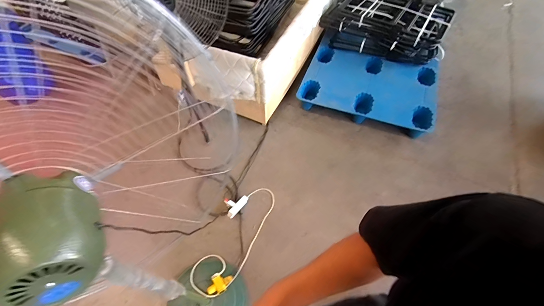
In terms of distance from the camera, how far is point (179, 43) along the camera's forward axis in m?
1.294

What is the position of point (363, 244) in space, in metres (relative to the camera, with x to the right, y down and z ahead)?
(0.151, 0.150, 0.432)

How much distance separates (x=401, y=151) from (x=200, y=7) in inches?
67.77

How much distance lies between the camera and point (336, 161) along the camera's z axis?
192.5cm

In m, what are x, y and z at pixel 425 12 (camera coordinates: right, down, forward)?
(1.374, -1.254, 2.338)

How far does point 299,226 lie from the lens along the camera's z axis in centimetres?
166.2

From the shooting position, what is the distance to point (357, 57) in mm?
2409

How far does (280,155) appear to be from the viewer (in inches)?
76.76

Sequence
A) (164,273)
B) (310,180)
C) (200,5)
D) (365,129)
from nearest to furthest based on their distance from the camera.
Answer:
(200,5) → (164,273) → (310,180) → (365,129)

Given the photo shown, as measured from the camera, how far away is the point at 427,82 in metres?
2.333

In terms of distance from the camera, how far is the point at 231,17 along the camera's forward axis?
179.1 cm

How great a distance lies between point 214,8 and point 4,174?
3.974ft

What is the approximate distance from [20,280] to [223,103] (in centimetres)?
170.3

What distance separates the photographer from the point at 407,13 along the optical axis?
230.7 cm

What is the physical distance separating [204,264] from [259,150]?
849mm

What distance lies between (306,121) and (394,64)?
1.028 meters

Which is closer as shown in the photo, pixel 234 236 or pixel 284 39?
pixel 234 236

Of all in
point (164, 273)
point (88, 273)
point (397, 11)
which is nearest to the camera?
point (88, 273)

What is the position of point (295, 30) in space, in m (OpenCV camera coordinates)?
(0.173, -0.907, 1.939)

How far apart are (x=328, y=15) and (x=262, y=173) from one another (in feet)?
5.329

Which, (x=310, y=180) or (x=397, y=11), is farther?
(x=397, y=11)

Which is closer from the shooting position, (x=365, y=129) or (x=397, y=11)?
(x=365, y=129)

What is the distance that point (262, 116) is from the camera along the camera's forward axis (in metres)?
2.002
